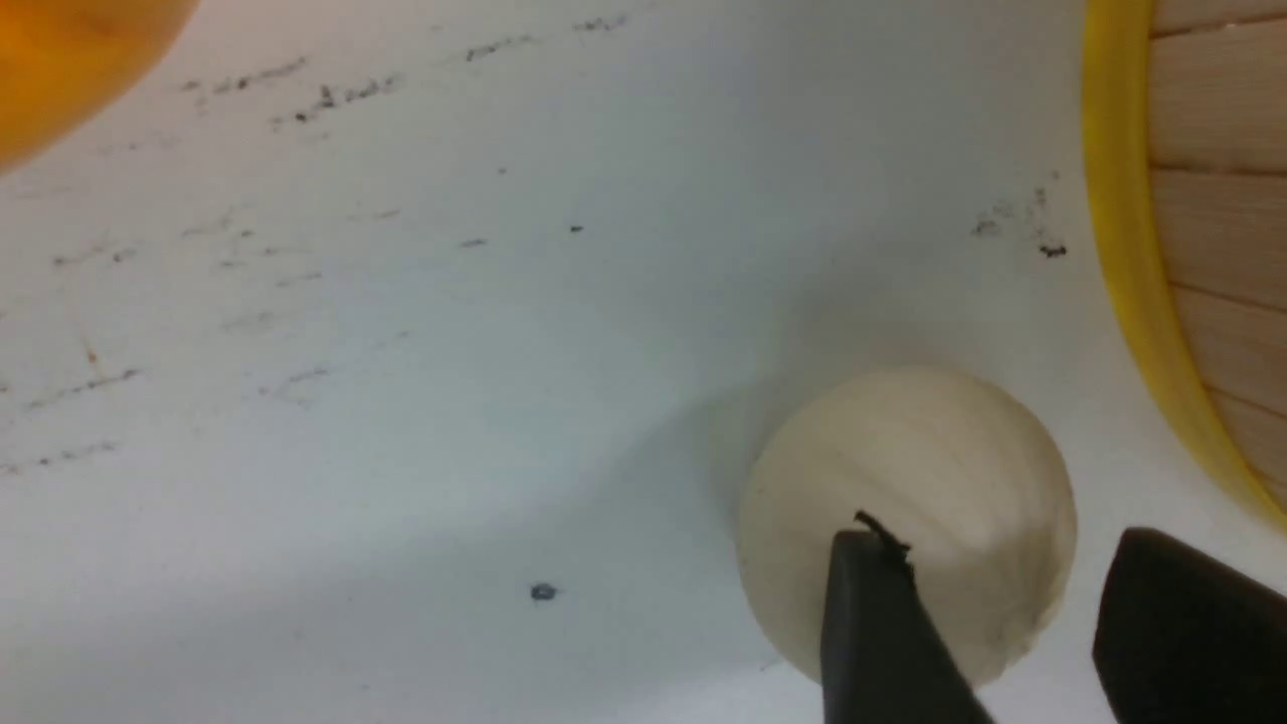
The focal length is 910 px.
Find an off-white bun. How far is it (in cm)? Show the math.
Position in the image: (913, 445)
Edge pixels: (740, 517), (1076, 532)
Size in pixels = √((1076 − 740)² + (532 − 517)²) = 336 px
Real size ≈ 4.7 cm
Depth = focal length × real size / size in pixels = 910 × 4.7 / 336 = 12.7 cm
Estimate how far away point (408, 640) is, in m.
0.162
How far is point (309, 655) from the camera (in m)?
0.161
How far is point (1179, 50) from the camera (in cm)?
12.8
